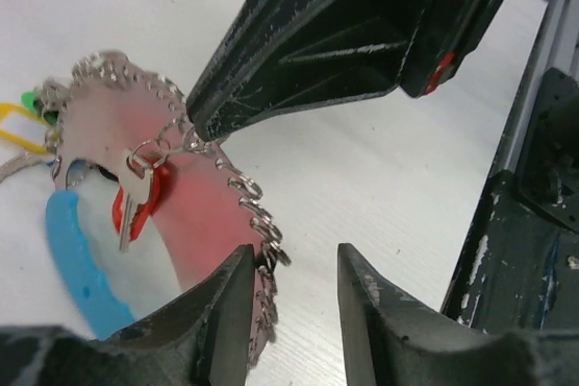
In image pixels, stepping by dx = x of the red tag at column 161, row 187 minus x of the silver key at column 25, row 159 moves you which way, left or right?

right

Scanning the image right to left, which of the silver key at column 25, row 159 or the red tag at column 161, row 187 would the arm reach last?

the silver key

